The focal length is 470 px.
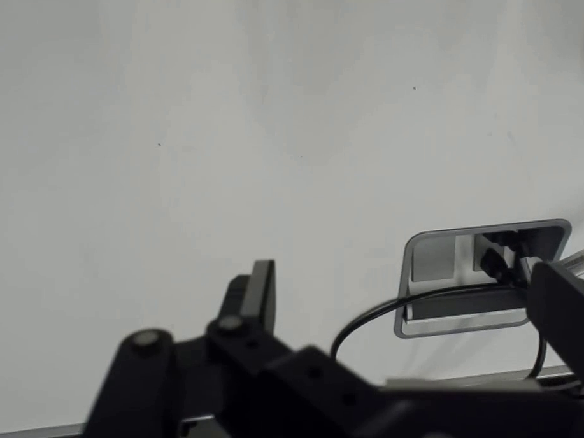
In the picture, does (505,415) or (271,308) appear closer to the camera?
(505,415)

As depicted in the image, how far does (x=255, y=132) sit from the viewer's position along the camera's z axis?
0.35m

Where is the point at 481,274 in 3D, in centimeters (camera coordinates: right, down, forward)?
(19.5, 5.7, 47.0)

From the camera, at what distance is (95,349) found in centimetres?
48.7

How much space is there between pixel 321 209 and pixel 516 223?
18.8 cm

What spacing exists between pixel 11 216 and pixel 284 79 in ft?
0.80

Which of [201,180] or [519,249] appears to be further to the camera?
[519,249]

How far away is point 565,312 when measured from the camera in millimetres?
136

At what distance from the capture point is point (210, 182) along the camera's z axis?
0.38m

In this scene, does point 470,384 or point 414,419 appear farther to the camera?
point 470,384

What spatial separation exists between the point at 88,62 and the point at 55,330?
10.88 inches

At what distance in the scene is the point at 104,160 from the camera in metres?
0.36

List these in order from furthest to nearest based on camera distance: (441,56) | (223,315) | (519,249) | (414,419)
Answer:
(519,249) > (441,56) > (223,315) > (414,419)

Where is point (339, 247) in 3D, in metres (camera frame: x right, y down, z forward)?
(0.044, 0.026, 0.430)

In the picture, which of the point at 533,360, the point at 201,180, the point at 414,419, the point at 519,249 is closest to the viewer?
the point at 414,419

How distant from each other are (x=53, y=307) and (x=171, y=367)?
0.40 metres

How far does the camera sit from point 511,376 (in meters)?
0.59

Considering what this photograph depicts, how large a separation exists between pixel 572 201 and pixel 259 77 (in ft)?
1.01

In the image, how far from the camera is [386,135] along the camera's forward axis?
0.36 metres

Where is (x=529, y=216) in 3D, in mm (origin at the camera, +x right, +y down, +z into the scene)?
(223, -3, 428)

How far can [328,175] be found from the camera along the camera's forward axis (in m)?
0.38

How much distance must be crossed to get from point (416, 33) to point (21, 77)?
0.870 feet

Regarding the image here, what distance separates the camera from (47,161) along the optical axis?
35.7cm
